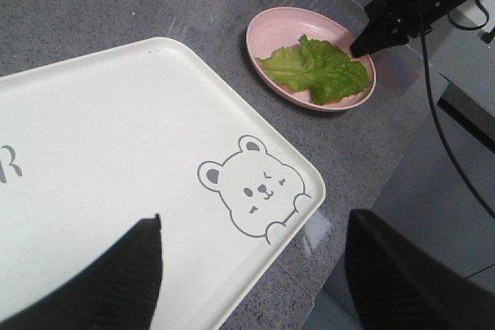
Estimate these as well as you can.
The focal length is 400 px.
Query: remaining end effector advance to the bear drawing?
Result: 26 cm.
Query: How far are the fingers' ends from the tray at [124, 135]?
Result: 28 cm.
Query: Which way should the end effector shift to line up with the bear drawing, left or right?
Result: Right.
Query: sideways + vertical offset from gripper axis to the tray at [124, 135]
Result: Left by 11 cm / down by 6 cm.
